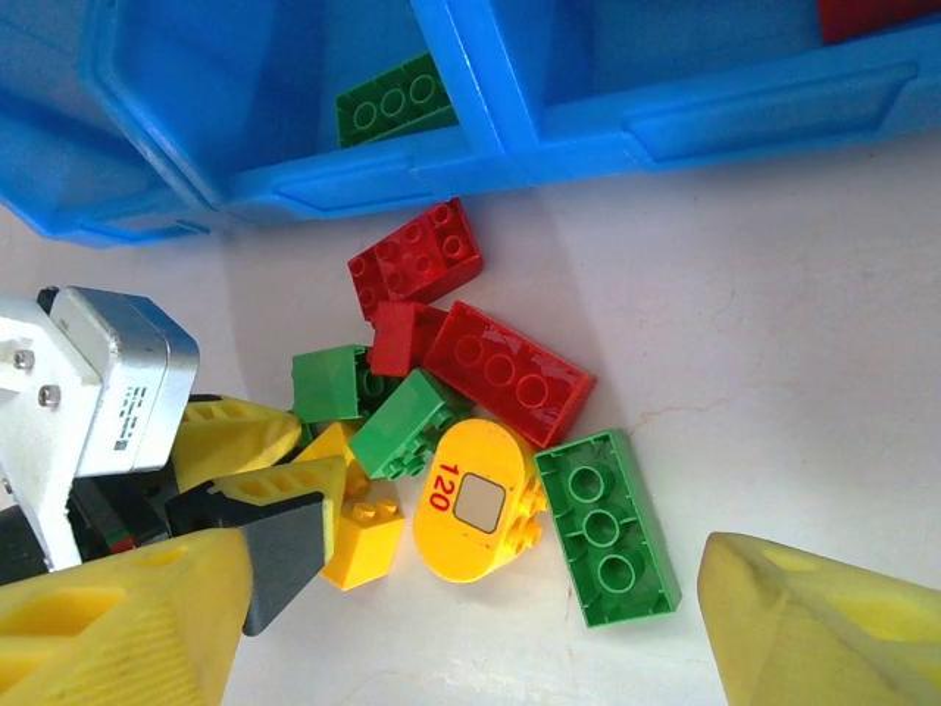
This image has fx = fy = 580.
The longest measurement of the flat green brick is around 0.064 m.
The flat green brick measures 0.035 m across.
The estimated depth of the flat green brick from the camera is 0.211 m.
